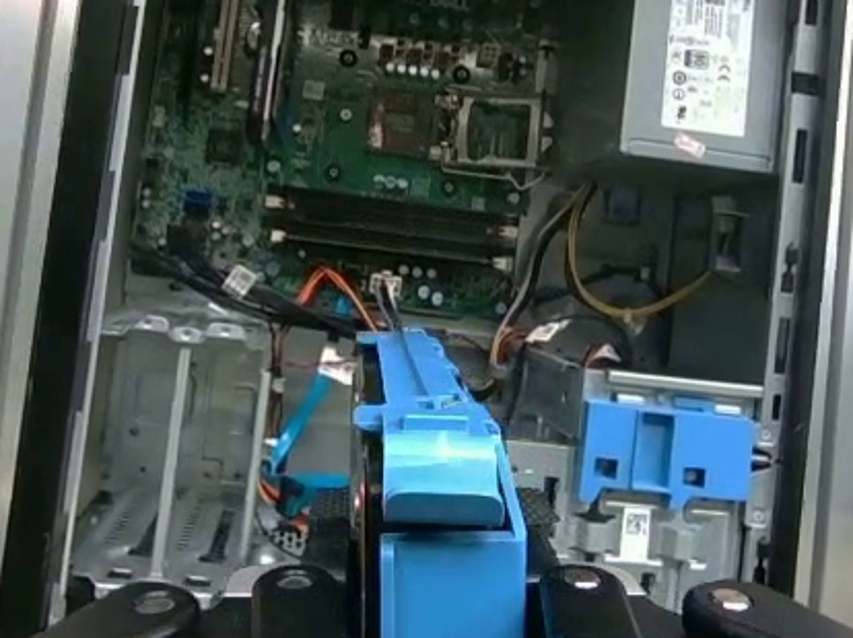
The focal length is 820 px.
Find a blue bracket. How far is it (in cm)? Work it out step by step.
Position in the image: (685, 451)
Edges: (582, 445), (751, 457)
Size in pixels = √((751 - 582)² + (457 - 445)²) = 169 px
Real size ≈ 8.1 cm
Depth = focal length · real size / size in pixels = 820 · 8.1 / 169 = 39.3 cm
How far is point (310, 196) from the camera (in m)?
0.516
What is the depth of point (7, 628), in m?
0.347
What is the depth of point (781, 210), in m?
0.392
